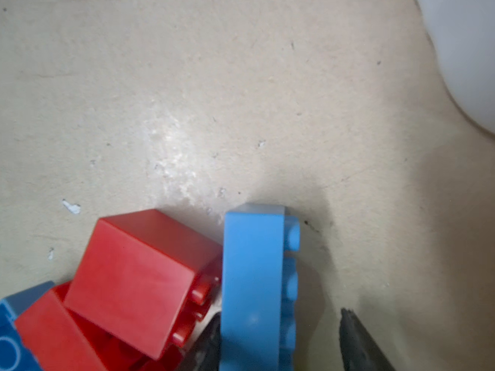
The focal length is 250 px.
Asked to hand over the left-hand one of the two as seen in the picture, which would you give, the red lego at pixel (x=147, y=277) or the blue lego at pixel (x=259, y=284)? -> the red lego
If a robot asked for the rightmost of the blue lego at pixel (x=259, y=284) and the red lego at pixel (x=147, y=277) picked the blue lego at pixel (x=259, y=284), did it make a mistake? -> no
